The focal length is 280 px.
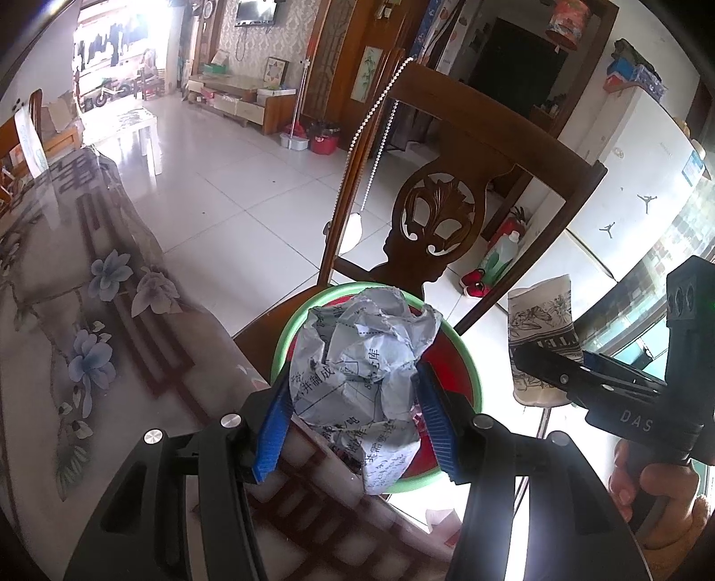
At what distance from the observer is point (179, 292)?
21.2cm

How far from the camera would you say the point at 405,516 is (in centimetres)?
14.9

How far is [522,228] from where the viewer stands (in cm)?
137.6

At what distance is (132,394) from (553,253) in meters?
1.468

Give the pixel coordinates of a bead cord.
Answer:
(385,135)

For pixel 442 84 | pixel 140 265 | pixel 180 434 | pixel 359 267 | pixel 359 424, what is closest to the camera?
pixel 359 424

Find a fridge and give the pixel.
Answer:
[634, 191]

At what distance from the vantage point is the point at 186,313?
192 mm

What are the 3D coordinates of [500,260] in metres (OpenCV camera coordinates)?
(0.791, -0.229, 1.372)

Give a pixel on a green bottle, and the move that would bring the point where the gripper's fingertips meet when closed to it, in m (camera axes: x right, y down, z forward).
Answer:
(502,257), offset (0.802, -0.281, 1.232)

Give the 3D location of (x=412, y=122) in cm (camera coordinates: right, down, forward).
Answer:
(49.1, -161.6, 207.3)

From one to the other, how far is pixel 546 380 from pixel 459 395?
83mm

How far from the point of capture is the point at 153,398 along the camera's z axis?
0.469 ft

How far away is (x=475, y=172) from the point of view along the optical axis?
1.285 ft

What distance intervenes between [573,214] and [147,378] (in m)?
0.559

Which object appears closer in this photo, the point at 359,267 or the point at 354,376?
the point at 354,376

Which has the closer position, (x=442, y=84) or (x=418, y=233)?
(x=442, y=84)

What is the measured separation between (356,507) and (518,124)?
1.669ft

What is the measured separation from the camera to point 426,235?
49.6cm

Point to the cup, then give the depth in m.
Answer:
(542,330), 0.134 m

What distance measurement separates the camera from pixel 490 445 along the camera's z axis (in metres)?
0.062
